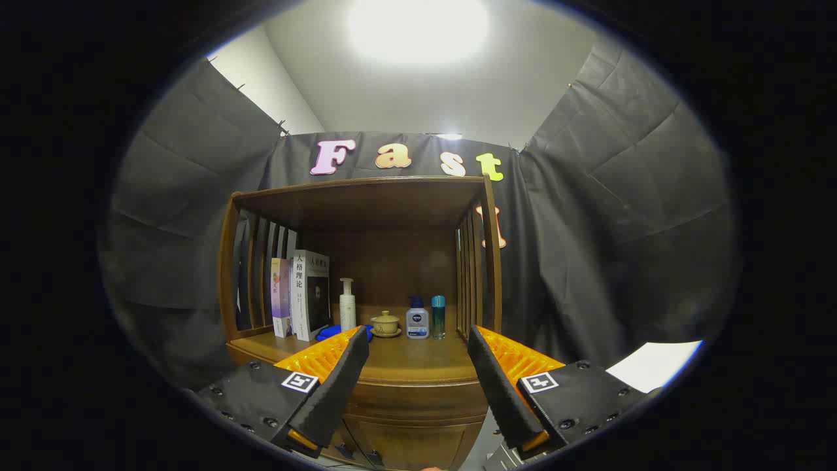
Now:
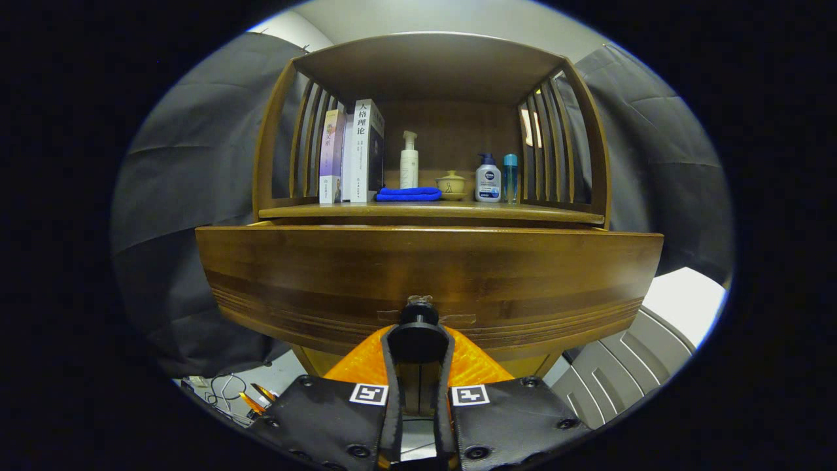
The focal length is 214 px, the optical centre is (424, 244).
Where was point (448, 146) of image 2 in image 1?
[389, 276]
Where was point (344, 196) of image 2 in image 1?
[294, 331]
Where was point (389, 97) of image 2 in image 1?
[333, 228]
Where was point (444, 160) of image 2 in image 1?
[384, 293]
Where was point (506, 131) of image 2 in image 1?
[443, 256]
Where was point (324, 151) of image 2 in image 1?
[272, 295]
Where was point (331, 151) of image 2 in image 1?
[278, 297]
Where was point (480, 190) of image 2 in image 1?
[408, 330]
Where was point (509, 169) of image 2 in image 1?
[436, 309]
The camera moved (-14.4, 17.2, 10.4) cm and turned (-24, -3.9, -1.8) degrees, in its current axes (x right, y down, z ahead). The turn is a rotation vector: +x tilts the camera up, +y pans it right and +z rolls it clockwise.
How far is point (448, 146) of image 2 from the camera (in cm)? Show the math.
Match in image 1: (389, 276)
Lens distortion: too large to triangulate
Depth by eye ≈ 56.2 cm
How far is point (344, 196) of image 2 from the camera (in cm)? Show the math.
Match in image 1: (294, 331)
Lens distortion: too large to triangulate
Depth by eye ≈ 45.0 cm
